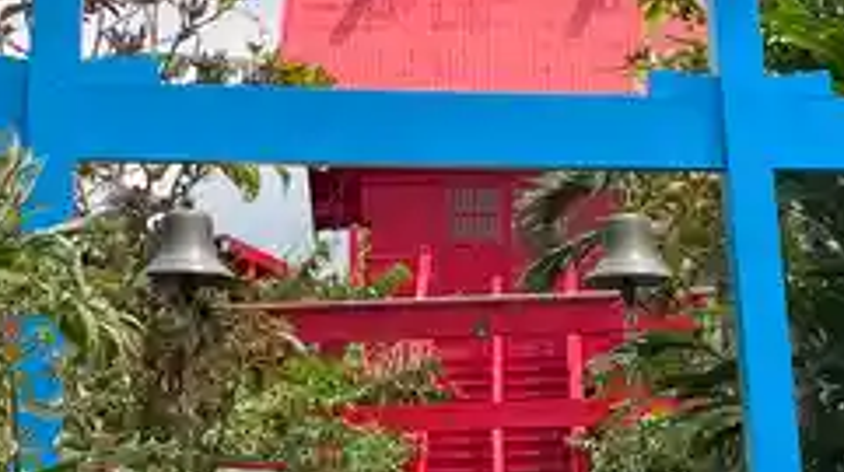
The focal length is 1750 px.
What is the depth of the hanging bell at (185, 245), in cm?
593.8
